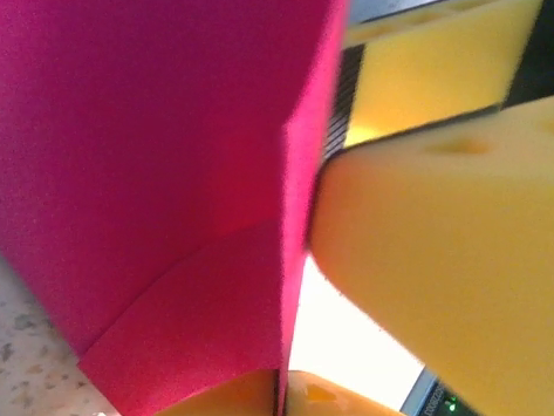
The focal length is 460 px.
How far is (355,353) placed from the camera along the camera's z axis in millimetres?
200

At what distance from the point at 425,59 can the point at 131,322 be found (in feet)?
0.258

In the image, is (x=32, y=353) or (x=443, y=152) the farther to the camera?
(x=32, y=353)

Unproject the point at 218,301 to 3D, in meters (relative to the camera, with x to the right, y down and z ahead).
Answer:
(-0.012, 0.019, 0.093)

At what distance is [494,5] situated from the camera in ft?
0.318

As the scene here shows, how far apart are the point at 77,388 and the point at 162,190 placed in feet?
0.129

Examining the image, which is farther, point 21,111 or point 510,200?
point 21,111

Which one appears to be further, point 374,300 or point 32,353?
point 32,353

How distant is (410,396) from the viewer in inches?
12.41

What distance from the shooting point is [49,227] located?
0.225 feet

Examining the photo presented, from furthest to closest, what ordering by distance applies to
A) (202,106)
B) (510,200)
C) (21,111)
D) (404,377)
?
1. (404,377)
2. (202,106)
3. (21,111)
4. (510,200)

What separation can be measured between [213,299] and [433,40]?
0.069 m

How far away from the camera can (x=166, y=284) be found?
86 millimetres

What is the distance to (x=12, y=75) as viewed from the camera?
0.061 meters

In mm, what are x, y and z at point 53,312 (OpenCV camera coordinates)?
(-36, 17, 71)

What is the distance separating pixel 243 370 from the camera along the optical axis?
0.098m

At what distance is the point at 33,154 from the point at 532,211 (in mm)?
63

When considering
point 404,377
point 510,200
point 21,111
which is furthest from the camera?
point 404,377

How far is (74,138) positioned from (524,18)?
0.303ft

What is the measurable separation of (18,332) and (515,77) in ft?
0.367

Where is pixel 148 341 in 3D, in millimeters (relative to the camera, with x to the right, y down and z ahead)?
(-24, 25, 85)

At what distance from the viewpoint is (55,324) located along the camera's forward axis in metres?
0.072

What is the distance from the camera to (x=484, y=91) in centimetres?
10.4
